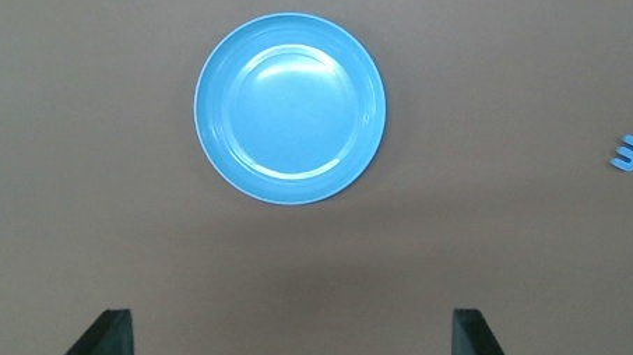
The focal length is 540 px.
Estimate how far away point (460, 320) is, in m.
0.137
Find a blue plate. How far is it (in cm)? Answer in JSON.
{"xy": [288, 99], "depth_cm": 57.5}
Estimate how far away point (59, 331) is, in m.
0.604
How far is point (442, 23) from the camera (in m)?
0.575
